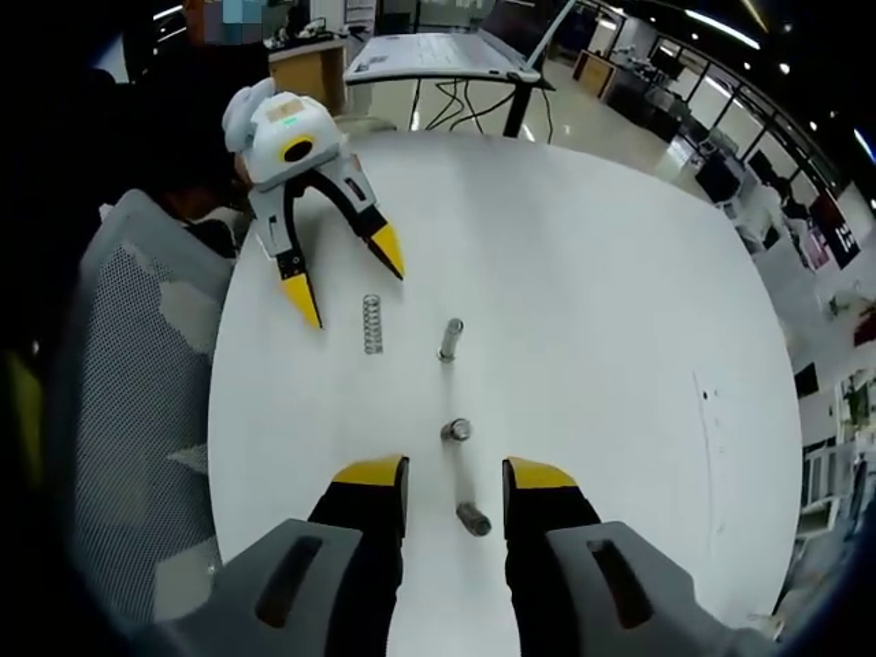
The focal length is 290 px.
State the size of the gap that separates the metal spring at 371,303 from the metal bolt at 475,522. 5.7 inches.
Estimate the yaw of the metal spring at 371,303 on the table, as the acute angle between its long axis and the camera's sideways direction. 84°.
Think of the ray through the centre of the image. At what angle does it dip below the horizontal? 65°.
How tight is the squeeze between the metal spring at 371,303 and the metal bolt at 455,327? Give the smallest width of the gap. 2.0 inches.
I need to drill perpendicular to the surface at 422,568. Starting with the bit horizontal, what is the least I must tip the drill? 90°.
